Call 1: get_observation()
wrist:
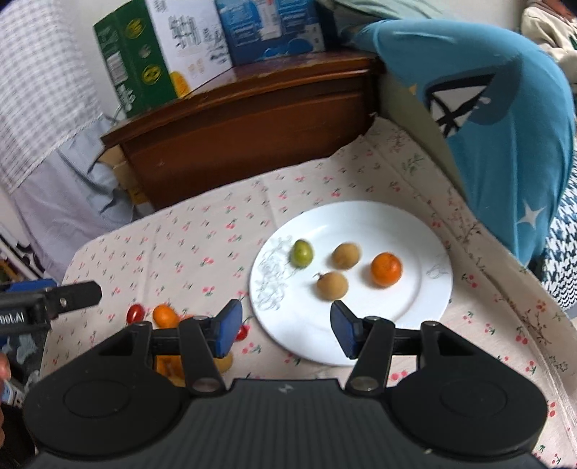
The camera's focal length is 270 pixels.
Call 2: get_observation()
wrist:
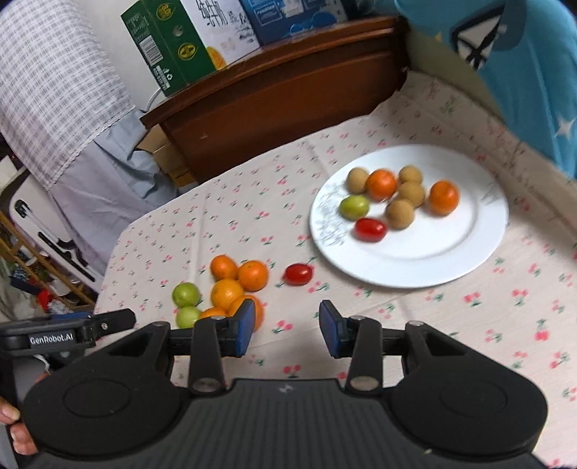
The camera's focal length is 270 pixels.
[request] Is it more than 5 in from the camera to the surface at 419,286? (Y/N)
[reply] Y
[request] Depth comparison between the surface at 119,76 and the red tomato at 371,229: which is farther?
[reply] the surface at 119,76
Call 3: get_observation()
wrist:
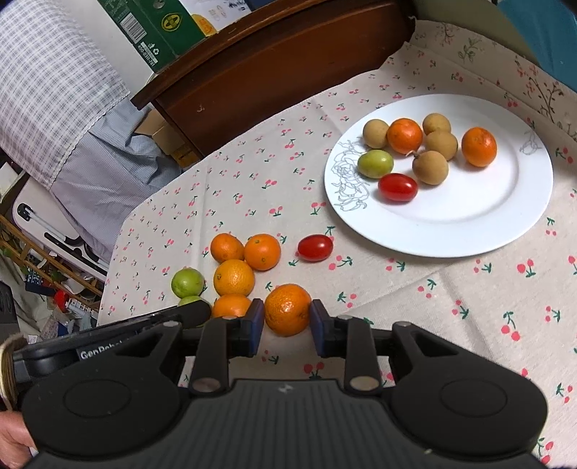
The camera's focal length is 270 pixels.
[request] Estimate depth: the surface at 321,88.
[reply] 14.8 in
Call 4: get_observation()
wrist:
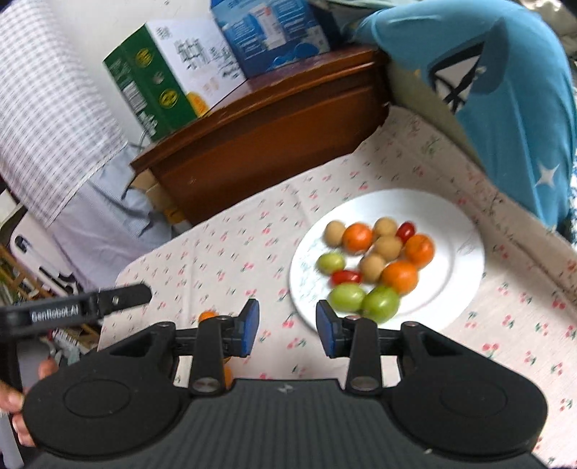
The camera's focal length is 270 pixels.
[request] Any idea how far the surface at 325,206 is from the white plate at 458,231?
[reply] 7.2 in
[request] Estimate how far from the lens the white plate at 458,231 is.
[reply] 9.3 in
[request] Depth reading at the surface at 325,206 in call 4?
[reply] 14.5 in
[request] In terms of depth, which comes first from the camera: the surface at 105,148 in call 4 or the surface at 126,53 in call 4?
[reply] the surface at 126,53 in call 4
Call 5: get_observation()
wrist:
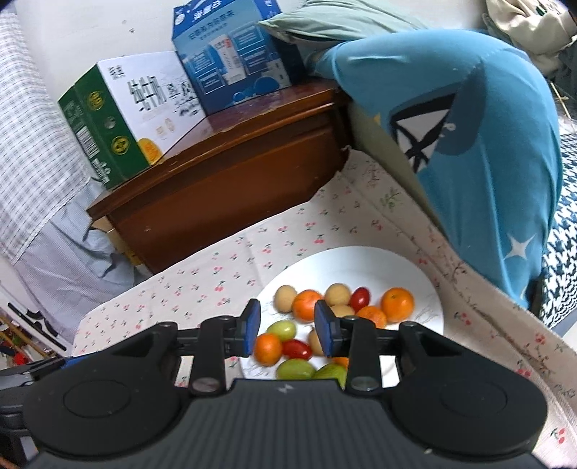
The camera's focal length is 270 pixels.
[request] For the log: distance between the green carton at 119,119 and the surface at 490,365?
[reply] 17.9 in
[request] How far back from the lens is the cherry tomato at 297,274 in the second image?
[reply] 9.4 in
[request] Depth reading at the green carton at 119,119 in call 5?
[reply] 12.4 in
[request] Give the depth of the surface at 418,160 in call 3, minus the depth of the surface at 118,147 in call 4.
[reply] -18.1 in
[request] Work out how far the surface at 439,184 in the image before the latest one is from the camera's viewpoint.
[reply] 10.8 in
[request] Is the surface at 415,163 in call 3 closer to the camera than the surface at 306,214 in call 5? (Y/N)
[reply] Y
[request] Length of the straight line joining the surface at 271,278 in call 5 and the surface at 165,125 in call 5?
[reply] 13.3 in
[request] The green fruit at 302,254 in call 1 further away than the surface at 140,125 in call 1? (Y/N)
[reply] N
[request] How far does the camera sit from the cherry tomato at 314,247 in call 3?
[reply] 7.7 in
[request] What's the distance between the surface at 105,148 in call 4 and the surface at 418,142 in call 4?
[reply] 28.6 in
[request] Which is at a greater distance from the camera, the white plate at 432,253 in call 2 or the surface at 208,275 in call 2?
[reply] the surface at 208,275 in call 2
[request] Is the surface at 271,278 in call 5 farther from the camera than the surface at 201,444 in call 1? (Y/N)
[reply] Y
